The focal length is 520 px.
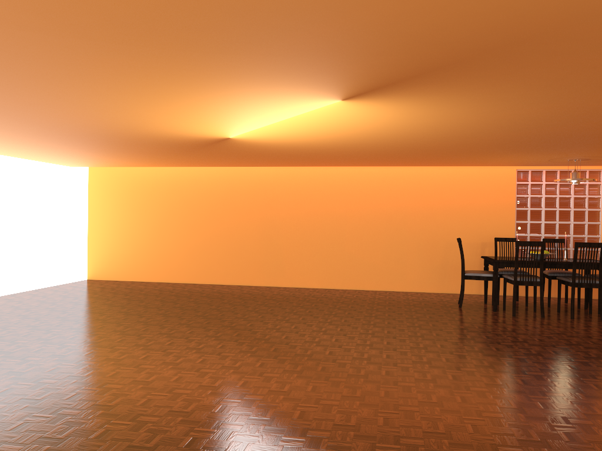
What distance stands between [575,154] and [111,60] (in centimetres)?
483

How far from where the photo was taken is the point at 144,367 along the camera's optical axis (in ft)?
11.2

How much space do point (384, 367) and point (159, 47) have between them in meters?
2.45

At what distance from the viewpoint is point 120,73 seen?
263 centimetres

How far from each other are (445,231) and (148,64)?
5523 mm

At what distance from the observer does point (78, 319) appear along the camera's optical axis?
4998 mm

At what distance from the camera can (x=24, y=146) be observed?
18.0ft

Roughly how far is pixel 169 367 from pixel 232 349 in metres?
0.62

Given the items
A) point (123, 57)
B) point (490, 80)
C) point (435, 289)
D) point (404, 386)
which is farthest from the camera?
point (435, 289)

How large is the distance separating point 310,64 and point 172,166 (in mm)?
5276

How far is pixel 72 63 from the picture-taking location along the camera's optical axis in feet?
8.12

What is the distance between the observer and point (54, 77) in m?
2.74

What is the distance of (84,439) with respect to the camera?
2.30 metres

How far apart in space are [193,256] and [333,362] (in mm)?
4627

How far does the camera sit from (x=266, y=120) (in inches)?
150

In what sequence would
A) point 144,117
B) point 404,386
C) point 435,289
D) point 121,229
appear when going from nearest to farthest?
point 404,386 < point 144,117 < point 435,289 < point 121,229

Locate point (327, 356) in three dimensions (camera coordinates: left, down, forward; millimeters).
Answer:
(-189, 949, 3765)

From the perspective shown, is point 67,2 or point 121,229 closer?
point 67,2

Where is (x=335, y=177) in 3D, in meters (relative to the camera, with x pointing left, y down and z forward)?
(-0.49, -0.69, 7.47)

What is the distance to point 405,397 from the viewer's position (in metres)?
2.92

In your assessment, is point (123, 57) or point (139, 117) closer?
point (123, 57)

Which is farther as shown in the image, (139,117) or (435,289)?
(435,289)

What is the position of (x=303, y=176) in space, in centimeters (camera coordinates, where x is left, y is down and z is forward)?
(-4, -71, 754)
